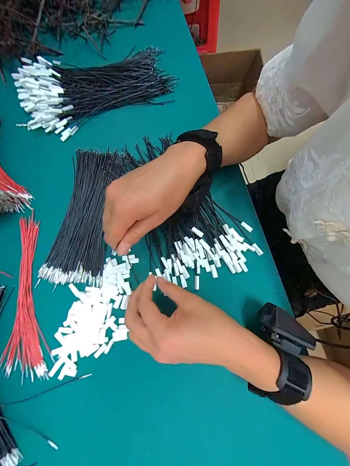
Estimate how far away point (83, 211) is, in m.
0.300
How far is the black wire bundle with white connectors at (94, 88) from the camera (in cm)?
34.6
